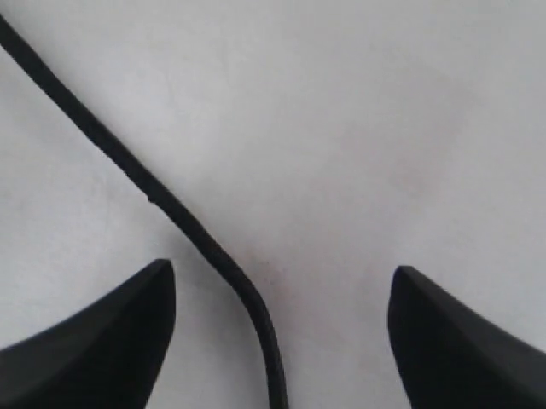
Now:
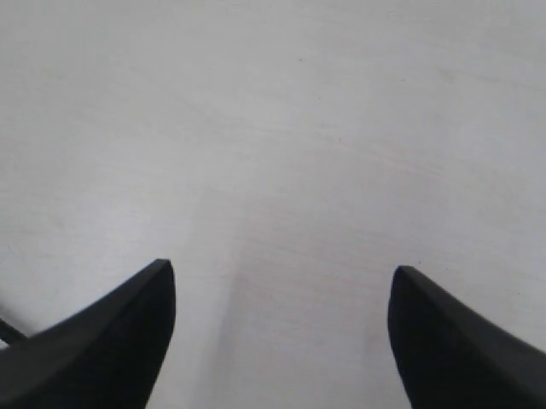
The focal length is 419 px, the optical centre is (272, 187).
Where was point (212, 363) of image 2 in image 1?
[374, 283]
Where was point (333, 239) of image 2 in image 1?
[543, 172]
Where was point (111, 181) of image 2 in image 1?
[294, 25]
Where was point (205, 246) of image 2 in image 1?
[392, 142]
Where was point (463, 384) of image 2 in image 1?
on the gripper
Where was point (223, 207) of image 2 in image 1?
[423, 97]
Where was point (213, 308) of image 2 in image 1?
[387, 220]
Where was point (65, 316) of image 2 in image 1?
[216, 186]
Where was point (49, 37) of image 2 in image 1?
out of view
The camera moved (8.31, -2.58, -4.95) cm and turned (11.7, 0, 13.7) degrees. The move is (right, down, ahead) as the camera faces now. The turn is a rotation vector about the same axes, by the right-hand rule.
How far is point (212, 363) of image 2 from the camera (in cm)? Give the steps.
Match in image 1: (374, 283)
Lens distortion: small
Without the rotation = (374, 283) rotated by (-11.7, 0, -13.7) degrees = (412, 348)
Disparity in x = 412 - 212 = 200 px
Pixels from centre = 412 - 272 = 140 px
Depth = (focal length * move right - pixels from centre * move ahead) / disparity = (419 * 8.31 - 140 * (-4.95)) / 200 = (3481.89 - (-693)) / 200 = 4174.89 / 200 = 20.9 cm
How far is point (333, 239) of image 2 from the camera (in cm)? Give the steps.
Match in image 1: (543, 172)
Lens distortion: small
Without the rotation = (543, 172) rotated by (-11.7, 0, -13.7) degrees = (541, 193)
Disparity in x = 541 - 333 = 208 px
Pixels from centre = 541 - 272 = 269 px
Depth = (focal length * move right - pixels from centre * move ahead) / disparity = (419 * 8.31 - 269 * (-4.95)) / 208 = (3481.89 - (-1331.55)) / 208 = 4813.44 / 208 = 23.1 cm
